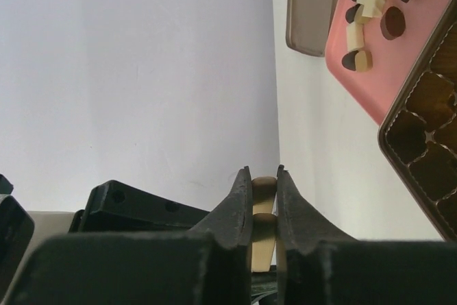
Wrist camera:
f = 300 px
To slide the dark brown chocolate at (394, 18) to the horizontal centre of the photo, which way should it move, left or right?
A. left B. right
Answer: A. left
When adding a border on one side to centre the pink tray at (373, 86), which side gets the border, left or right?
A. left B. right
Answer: B. right
